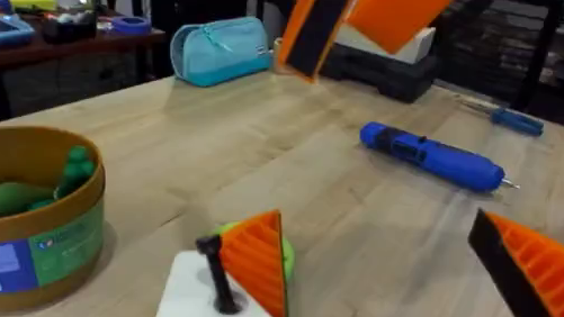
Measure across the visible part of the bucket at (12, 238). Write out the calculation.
True size: about 15.8 cm
Opposite edges: (16, 126), (16, 310)
Size in pixels = 310 - 126 = 184 px
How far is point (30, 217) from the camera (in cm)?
27.0
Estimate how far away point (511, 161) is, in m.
0.66
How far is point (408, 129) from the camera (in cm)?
71.0
